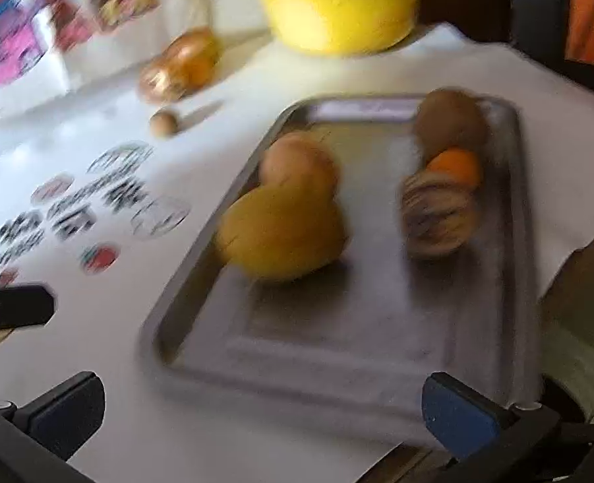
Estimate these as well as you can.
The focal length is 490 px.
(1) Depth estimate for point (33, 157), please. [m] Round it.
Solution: 0.45 metres
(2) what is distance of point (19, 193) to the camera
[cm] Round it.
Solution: 41 centimetres
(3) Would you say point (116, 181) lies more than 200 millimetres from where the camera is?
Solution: yes
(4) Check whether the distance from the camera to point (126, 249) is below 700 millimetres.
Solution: yes
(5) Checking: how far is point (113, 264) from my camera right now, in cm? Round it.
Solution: 32 centimetres
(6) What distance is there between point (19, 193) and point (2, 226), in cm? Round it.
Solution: 5 centimetres
